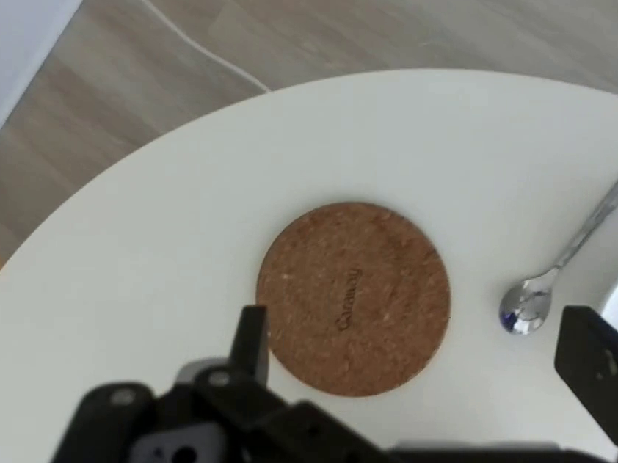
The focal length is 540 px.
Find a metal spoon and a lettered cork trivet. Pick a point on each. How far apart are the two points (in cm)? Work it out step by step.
Metal spoon: pixel (526, 301), depth ≈ 46.6 cm
Lettered cork trivet: pixel (353, 281), depth ≈ 50.3 cm
Difference in the image plane ≈ 14.8 cm
Depth difference = 50.3 - 46.6 = 3.7 cm
Distance = sqrt(difference in the image plane^2 + depth difference^2) = sqrt(14.8^2 + 3.7^2) = 15.3 cm
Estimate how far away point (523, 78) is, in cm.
47.7
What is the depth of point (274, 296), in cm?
51.5
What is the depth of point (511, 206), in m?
0.483
